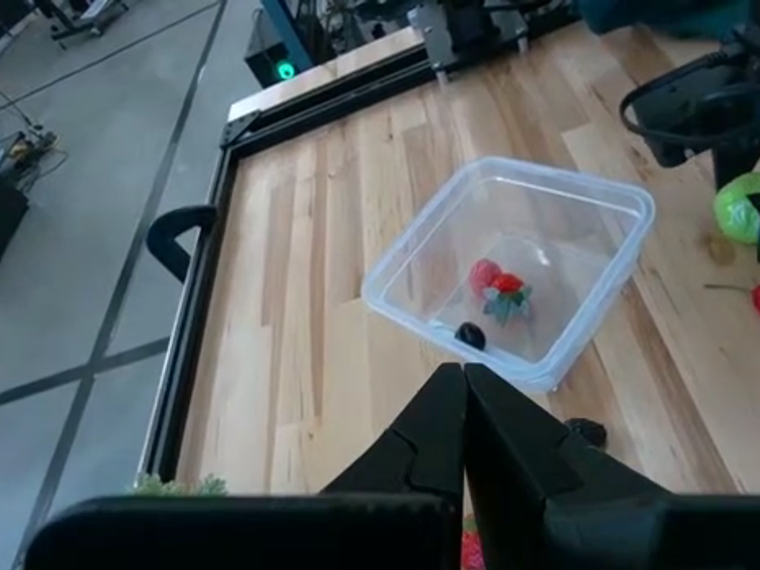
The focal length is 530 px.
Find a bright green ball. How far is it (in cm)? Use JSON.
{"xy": [739, 219], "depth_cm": 36.4}
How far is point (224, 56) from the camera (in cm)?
352.5
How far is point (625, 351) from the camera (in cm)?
36.7
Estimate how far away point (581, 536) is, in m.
0.050
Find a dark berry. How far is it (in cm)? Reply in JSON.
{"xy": [471, 329], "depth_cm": 40.2}
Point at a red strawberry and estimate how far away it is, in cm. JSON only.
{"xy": [486, 270], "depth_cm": 44.4}
